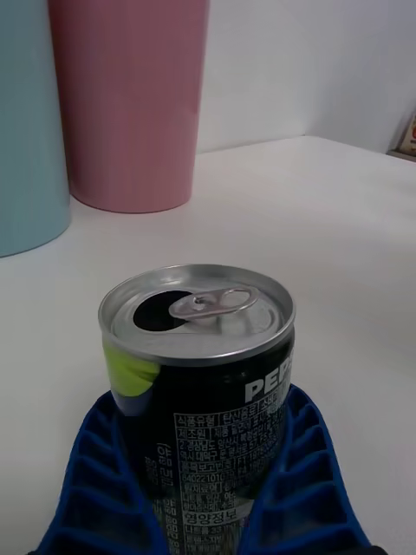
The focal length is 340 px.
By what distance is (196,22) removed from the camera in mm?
306

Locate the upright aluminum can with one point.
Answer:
(198, 364)

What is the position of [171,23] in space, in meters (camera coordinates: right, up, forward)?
(-0.030, 0.219, 0.289)

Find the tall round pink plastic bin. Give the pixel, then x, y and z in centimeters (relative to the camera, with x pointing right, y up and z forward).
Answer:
(129, 100), at (-7.1, 16.4, 31.0)

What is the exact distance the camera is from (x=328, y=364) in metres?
0.22

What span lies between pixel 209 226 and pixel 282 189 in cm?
17.6

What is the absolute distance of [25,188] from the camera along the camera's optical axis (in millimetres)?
271

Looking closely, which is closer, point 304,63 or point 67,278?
point 67,278

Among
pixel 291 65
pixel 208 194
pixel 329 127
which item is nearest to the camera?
pixel 208 194

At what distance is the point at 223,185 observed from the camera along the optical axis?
0.48 m

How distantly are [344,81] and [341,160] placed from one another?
0.977 feet

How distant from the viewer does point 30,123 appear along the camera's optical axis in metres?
0.26

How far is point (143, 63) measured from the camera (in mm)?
296

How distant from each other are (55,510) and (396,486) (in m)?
0.15

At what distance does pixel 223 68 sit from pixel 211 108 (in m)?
0.06

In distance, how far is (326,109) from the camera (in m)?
0.82

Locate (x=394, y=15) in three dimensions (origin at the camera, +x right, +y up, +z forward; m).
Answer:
(0.460, 0.647, 0.828)

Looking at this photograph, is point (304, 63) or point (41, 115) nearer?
point (41, 115)

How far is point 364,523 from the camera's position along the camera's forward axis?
146 mm
